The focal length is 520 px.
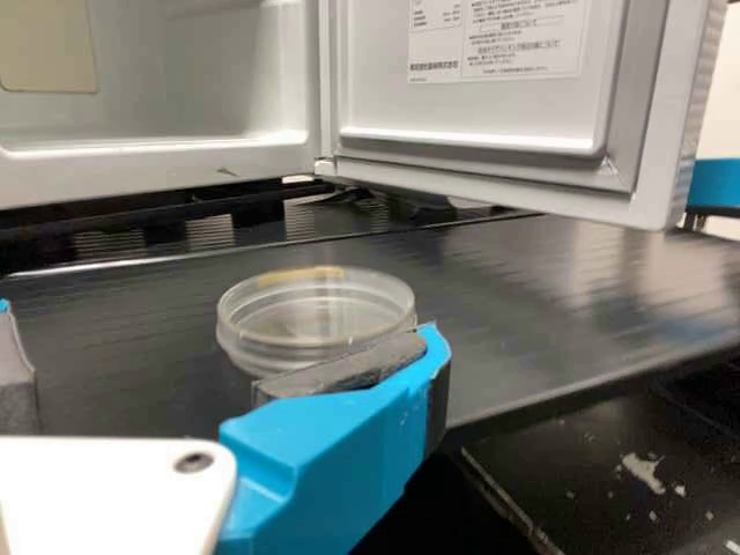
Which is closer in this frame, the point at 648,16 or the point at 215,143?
the point at 648,16

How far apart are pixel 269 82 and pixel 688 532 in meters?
0.547

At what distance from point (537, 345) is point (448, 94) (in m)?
0.232

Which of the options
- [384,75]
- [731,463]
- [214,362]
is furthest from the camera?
[384,75]

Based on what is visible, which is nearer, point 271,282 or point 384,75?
point 271,282

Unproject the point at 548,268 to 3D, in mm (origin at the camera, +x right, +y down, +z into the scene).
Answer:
(124, -3, 353)

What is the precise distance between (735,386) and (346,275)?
33.1cm

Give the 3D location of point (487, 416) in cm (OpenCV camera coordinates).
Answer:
(4.4, 5.2, 19.0)

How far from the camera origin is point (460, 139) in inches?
15.11

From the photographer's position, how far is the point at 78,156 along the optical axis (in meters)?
0.385

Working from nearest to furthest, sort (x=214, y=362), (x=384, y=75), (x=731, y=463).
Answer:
(x=214, y=362)
(x=731, y=463)
(x=384, y=75)

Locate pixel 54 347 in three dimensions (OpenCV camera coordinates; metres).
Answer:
(-0.145, 0.035, 0.245)

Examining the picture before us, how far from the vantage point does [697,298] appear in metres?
0.298

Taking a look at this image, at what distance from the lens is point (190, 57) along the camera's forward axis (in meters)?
0.675

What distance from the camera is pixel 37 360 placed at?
23.2 cm

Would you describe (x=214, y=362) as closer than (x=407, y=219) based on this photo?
Yes

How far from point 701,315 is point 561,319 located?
0.248 ft

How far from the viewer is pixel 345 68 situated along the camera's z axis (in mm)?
504

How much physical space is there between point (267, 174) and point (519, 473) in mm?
355

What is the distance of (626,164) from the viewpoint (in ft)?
0.982

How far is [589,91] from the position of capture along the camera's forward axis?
0.308 m

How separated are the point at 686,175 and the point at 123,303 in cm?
32.3

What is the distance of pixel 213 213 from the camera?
18.40 inches
